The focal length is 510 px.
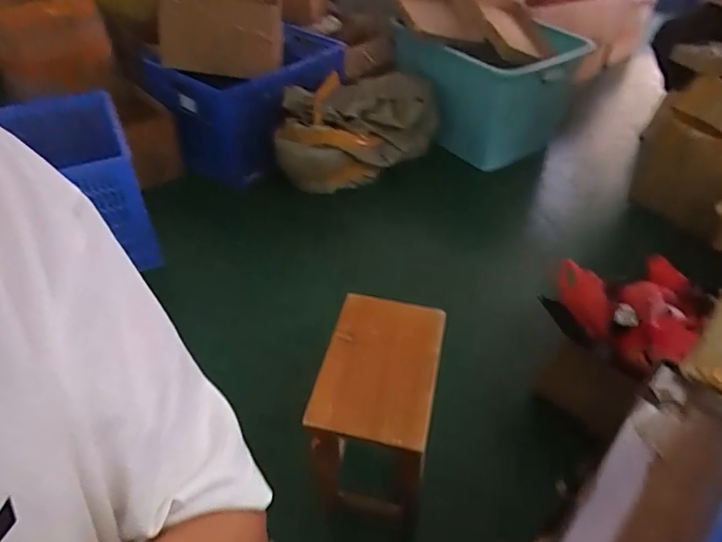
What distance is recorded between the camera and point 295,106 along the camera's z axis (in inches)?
67.09

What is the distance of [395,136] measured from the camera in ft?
5.83

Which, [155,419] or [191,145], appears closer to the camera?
[155,419]

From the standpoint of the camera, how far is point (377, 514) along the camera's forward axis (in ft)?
3.38

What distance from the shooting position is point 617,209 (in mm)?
1727

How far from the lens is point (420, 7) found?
2.06 meters

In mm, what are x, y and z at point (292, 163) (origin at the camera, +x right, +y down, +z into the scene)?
(-237, -374, 1755)

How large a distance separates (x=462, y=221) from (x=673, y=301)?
83.4cm

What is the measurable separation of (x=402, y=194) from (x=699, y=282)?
1012mm

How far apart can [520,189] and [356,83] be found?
0.71 m

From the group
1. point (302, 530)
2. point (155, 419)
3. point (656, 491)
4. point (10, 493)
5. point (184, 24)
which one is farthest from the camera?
point (184, 24)

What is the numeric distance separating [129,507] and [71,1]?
197.2 cm

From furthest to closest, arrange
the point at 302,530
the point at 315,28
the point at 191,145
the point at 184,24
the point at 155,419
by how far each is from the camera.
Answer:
1. the point at 315,28
2. the point at 191,145
3. the point at 184,24
4. the point at 302,530
5. the point at 155,419

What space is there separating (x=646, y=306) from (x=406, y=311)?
50.3 cm

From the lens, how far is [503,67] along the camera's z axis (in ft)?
5.54

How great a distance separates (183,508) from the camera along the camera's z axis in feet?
0.87

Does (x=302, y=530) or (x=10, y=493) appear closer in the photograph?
(x=10, y=493)

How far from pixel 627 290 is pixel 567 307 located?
0.415ft

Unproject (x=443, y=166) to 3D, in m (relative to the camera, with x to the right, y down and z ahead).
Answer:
(0.293, -0.370, 1.789)

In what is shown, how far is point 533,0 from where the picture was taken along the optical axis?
2296 millimetres

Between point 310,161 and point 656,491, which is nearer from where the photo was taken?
point 656,491

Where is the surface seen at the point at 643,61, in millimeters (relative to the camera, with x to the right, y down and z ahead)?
(1173, -870, 2102)

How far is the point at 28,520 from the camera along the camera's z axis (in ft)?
0.69
